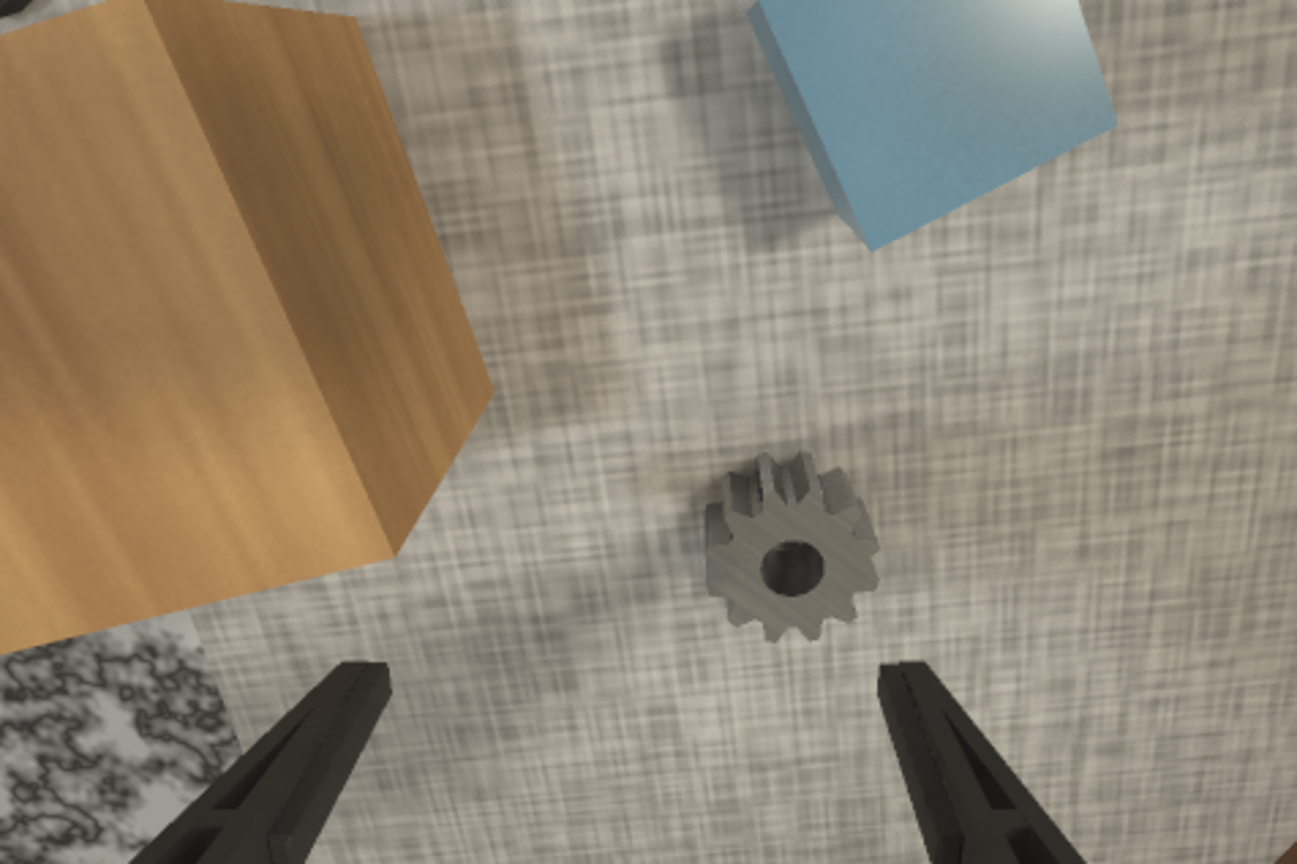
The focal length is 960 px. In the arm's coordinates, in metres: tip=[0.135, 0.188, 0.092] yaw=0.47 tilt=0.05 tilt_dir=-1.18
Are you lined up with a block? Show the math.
Block: pixel (930, 83)
Spot straight below the gripper: (656, 457)
Gap right in the picture ≈ 0.035 m
Gap up in the picture ≈ 0.063 m
Picture right, in the arm's axes = (cos(yaw), sin(yaw)) = (cos(0.47), sin(0.47)) = (0.892, 0.453)
Picture up, in the arm's axes = (-sin(yaw), cos(yaw)) = (-0.453, 0.892)
Move = gap right · picture right + gap up · picture up = 0.035 · (0.892, 0.453) + 0.063 · (-0.453, 0.892) = (0.003, 0.072) m
New position = tip + move = (0.135, 0.188) + (0.003, 0.072) = (0.138, 0.260) m
Distance to move = √(0.003² + 0.072²) = 0.072 m
Lined up (within 0.02 m)? 0.072 ≥ 0.02, so no
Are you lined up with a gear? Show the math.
Gear: pixel (794, 571)
Spot straight below the gripper: (656, 457)
Gap right in the picture ≈ 0.024 m
Gap up in the picture ≈ -0.018 m
Picture right, in the arm's axes = (cos(yaw), sin(yaw)) = (cos(0.47), sin(0.47)) = (0.892, 0.453)
Picture up, in the arm's axes = (-sin(yaw), cos(yaw)) = (-0.453, 0.892)
Move = gap right · picture right + gap up · picture up = 0.024 · (0.892, 0.453) + (-0.018) · (-0.453, 0.892) = (0.030, -0.005) m
New position = tip + move = (0.135, 0.188) + (0.030, -0.005) = (0.165, 0.183) m
Distance to move = √(0.030² + (-0.005)²) = 0.030 m
Lined up (within 0.02 m)? 0.030 ≥ 0.02, so no
